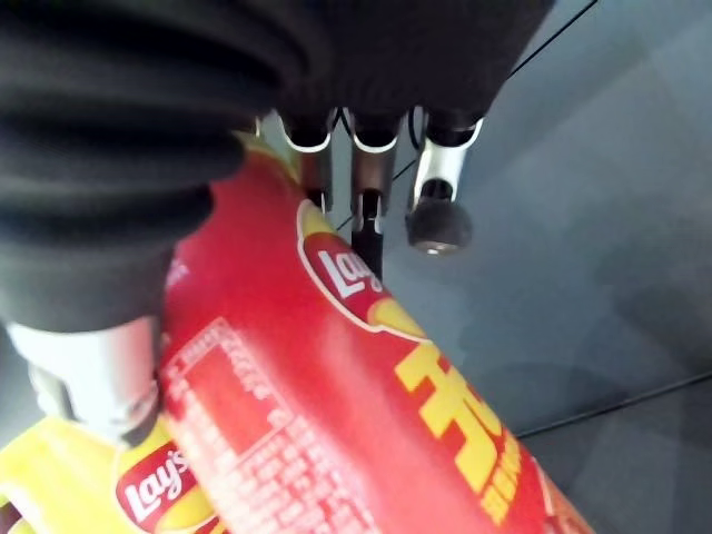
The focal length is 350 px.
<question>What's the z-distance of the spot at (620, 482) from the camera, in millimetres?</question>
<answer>174 mm</answer>
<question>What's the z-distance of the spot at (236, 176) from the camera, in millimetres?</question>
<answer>96 mm</answer>
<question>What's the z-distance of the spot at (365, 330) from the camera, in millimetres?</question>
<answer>87 mm</answer>
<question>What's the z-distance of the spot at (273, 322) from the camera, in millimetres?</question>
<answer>84 mm</answer>
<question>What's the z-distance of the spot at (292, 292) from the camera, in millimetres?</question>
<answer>86 mm</answer>
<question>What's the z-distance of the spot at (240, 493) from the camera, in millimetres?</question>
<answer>78 mm</answer>
